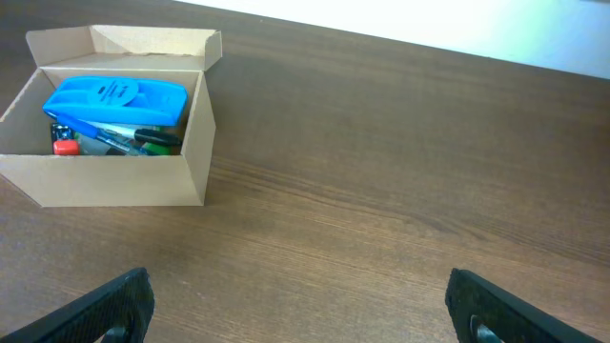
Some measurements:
Less than 30cm between the lens and the surface at (401, 60)?
=> no
The surface at (347, 107) is less than 100cm from camera, true?
=> yes
does the surface at (275, 118) sit further than 21cm away from the lens
=> yes
What is the distance between the camera and the surface at (564, 191)? Measure in centimeters.
=> 43.4
